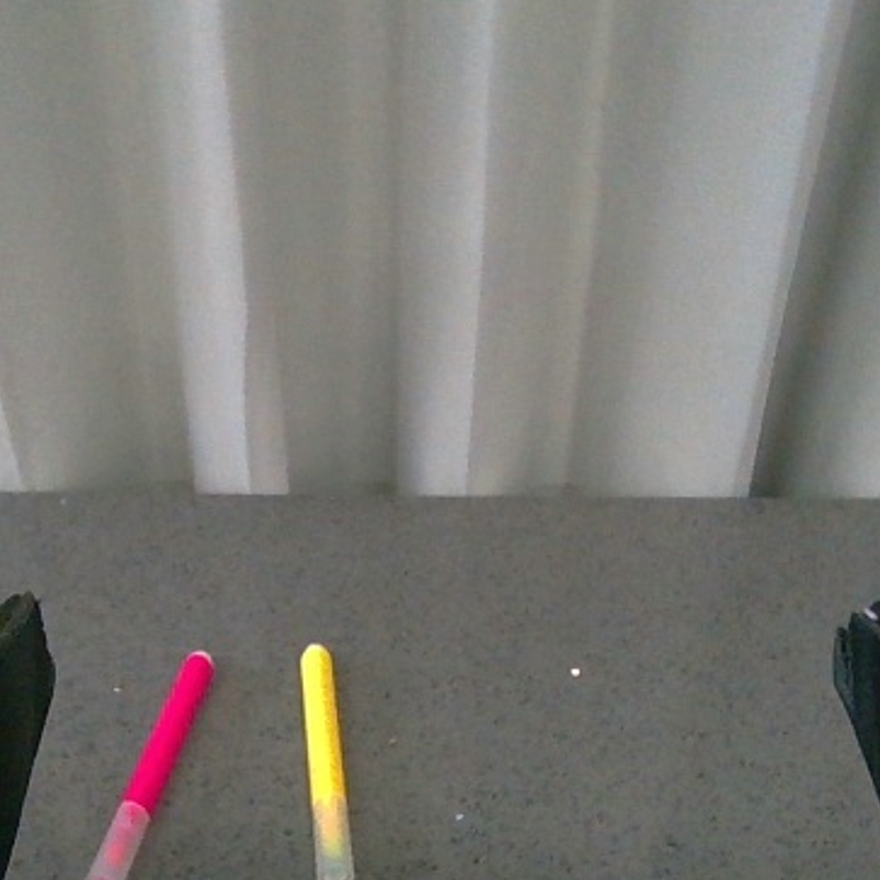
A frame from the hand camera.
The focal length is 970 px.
Which edge of the pink pen @ (151, 769), right or left as the camera sees it, should a person grab to hold it at the end farthest from the gripper?
Left.
Which sideways error, right or left from the camera's view, does the pink pen @ (151, 769) have when the gripper is the reference?
Left.
